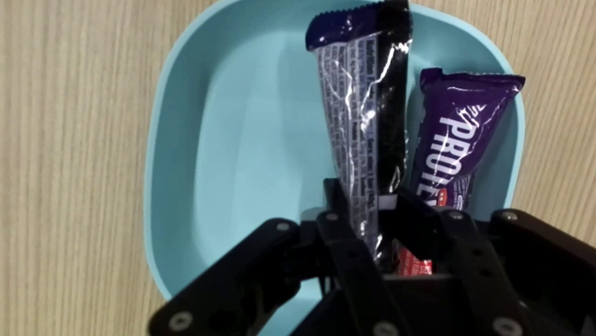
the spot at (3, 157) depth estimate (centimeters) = 18.0
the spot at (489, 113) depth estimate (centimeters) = 16.2
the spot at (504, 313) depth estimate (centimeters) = 7.3
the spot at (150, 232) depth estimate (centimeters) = 16.3
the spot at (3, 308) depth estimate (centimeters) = 19.7
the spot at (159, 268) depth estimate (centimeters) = 16.9
